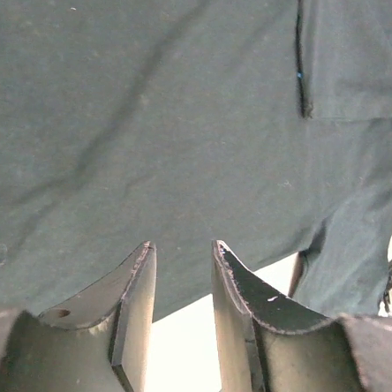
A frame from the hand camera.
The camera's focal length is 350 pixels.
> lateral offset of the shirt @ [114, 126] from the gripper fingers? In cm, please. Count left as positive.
+4.4
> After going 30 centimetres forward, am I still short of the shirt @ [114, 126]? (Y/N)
N
